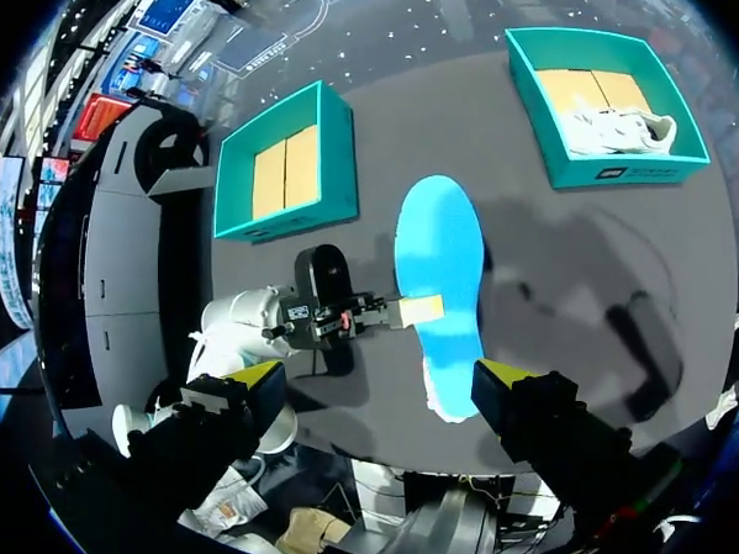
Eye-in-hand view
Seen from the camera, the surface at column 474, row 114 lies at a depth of 437mm.
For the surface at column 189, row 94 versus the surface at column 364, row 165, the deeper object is the surface at column 189, row 94.
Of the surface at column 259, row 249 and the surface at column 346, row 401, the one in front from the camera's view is the surface at column 346, row 401.
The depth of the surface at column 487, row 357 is 442mm.
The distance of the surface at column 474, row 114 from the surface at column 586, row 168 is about 268mm.
